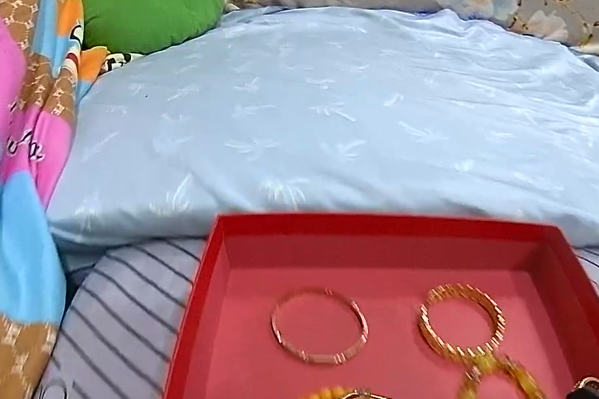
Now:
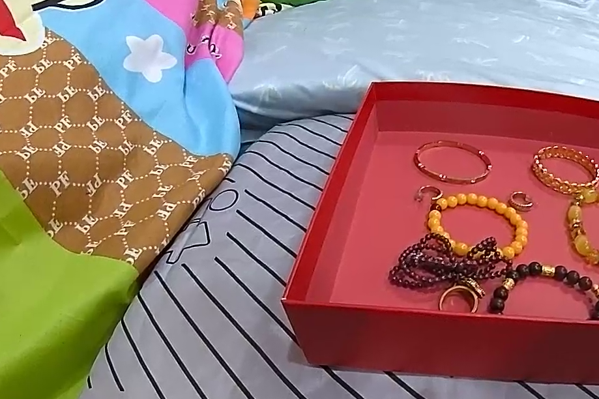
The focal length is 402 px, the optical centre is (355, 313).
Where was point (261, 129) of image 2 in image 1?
[89, 256]
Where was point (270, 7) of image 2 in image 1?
[117, 59]
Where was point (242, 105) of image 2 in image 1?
[64, 234]
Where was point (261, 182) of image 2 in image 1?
[89, 370]
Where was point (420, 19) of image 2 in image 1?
[276, 76]
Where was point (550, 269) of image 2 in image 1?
out of view
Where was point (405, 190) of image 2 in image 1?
[253, 384]
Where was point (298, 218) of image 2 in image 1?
out of view
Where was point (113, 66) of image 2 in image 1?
out of view
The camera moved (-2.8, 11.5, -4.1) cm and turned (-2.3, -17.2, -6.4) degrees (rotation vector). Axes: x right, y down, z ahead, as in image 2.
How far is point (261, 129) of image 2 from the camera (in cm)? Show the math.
Same point in image 1: (89, 256)
Lens distortion: too large to triangulate
Depth by eye: about 38.5 cm
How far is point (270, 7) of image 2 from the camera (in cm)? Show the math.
Same point in image 1: (117, 59)
Lens distortion: too large to triangulate
Depth by eye: about 64.8 cm
